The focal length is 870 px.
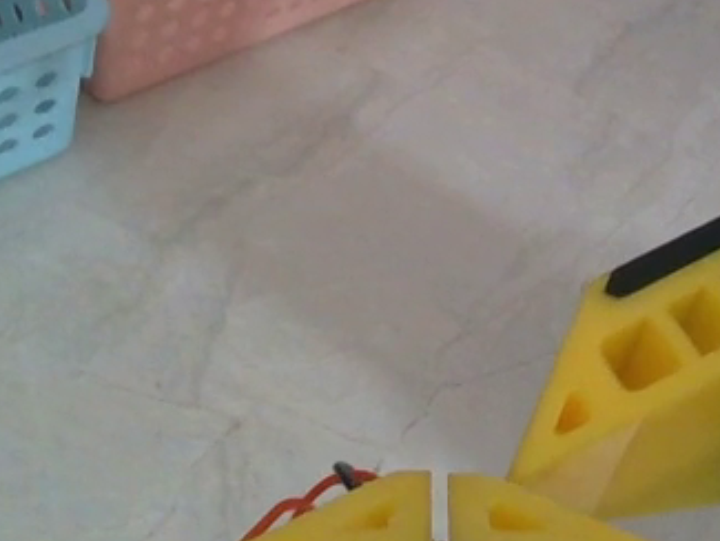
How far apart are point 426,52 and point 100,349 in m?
0.23

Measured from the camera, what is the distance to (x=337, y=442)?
0.33m

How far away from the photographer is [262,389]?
1.100ft

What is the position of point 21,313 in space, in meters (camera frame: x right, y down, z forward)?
(-0.121, 0.015, 0.326)

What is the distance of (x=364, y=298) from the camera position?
1.208 feet

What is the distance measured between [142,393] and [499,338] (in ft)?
0.49

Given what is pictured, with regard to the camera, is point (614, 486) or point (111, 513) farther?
point (111, 513)

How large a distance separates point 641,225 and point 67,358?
277 mm

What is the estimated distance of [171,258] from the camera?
0.35 metres

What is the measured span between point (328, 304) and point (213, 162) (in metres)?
0.08

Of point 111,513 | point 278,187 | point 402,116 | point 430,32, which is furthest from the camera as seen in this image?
point 430,32

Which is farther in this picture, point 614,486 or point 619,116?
point 619,116

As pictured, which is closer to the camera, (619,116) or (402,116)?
(402,116)

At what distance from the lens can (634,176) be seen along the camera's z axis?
452mm

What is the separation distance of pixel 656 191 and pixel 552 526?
1.326 ft

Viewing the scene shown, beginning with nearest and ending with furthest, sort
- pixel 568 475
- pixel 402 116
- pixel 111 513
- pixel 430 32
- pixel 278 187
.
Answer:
pixel 568 475 < pixel 111 513 < pixel 278 187 < pixel 402 116 < pixel 430 32

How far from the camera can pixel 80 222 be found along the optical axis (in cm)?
35.1

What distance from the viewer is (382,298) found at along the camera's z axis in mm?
370

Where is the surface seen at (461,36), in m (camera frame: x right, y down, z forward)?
(0.057, -0.130, 0.473)

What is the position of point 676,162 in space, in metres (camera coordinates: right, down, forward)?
(0.176, -0.059, 0.467)

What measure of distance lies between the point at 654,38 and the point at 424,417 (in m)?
0.31

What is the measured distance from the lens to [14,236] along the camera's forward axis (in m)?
0.34

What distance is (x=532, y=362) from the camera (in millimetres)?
374
